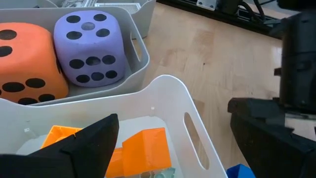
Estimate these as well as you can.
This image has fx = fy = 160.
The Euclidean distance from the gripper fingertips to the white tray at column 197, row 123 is 4.6 cm.
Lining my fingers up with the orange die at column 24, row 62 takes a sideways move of 14.2 cm to the left.
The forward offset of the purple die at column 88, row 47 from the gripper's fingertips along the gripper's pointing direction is 9.4 cm.
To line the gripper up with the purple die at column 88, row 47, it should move 9.2 cm to the left and 3.9 cm up.
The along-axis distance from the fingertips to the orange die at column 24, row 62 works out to 5.8 cm.
